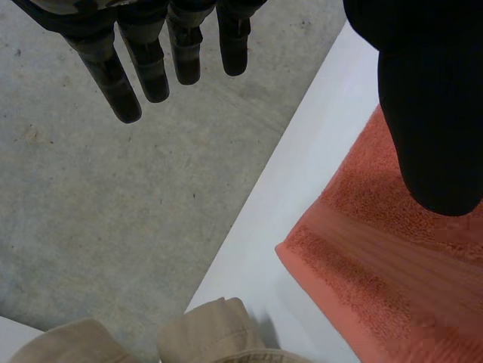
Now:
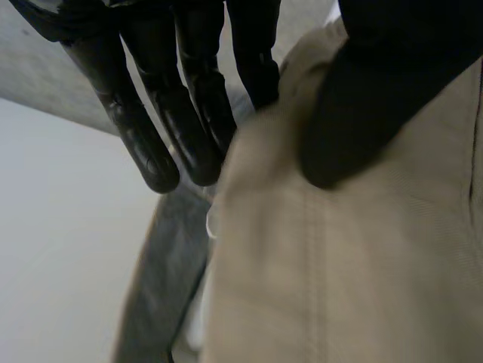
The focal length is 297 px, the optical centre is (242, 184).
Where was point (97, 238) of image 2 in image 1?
out of view
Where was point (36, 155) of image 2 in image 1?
out of view
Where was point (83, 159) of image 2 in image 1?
out of view
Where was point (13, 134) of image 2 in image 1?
out of view
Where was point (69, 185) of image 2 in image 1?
out of view
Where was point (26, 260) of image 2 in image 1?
out of view
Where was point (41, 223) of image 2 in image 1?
out of view
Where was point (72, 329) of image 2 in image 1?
out of view
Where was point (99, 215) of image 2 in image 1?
out of view
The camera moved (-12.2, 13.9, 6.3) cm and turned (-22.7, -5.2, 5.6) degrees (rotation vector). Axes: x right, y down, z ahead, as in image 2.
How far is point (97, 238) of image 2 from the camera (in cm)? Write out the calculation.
In image 1: out of view, so can't triangulate
Depth by eye ≈ 53.4 cm
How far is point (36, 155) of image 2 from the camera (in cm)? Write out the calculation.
In image 1: out of view, so can't triangulate
Depth by eye ≈ 51.8 cm
